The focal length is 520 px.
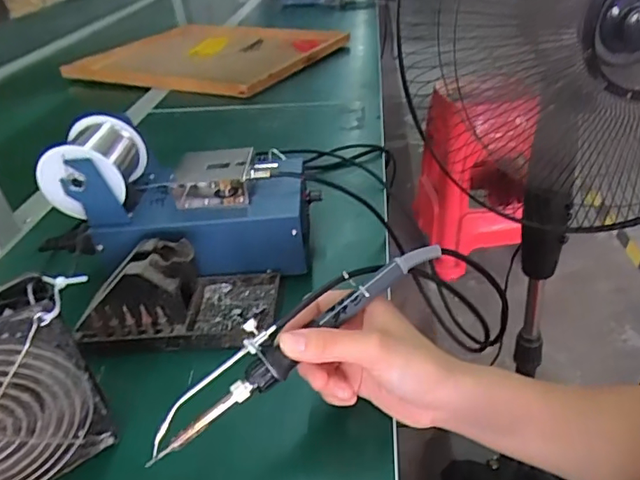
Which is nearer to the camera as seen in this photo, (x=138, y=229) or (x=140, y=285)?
(x=140, y=285)

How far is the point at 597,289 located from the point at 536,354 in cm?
86.1

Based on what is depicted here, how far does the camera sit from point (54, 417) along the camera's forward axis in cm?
31.9

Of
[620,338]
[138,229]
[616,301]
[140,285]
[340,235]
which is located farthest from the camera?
[616,301]

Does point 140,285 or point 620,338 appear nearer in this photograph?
point 140,285

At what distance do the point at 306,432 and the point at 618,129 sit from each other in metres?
0.453

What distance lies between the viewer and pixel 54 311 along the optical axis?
11.62 inches

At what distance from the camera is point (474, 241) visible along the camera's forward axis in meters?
1.558

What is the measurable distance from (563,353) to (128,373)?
1241 mm

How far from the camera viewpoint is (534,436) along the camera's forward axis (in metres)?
0.331

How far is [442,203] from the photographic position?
61.41 inches

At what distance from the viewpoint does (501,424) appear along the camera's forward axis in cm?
32.9

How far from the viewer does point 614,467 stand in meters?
0.338

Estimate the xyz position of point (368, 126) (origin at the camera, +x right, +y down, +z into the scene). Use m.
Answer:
(0.073, -0.168, 0.772)

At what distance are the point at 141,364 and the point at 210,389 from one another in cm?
12.7

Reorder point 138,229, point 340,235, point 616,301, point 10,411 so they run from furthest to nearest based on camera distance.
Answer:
point 616,301 → point 340,235 → point 138,229 → point 10,411

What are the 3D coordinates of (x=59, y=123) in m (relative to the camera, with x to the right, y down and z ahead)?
(-0.553, -0.248, 1.157)

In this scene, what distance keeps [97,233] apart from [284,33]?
0.999 metres

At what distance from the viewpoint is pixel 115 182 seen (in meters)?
0.439

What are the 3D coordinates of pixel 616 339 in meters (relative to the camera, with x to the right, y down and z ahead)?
(0.819, 0.276, 1.375)

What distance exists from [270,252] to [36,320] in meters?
0.206

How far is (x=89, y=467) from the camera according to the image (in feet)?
1.130
